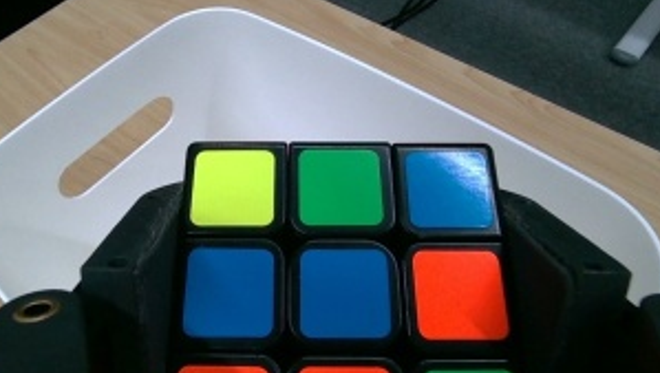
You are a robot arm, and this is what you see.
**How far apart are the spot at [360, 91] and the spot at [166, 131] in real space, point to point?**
5.0 in.

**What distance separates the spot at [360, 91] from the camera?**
9.9 in.

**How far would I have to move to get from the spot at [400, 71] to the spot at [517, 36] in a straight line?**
45.6 in.

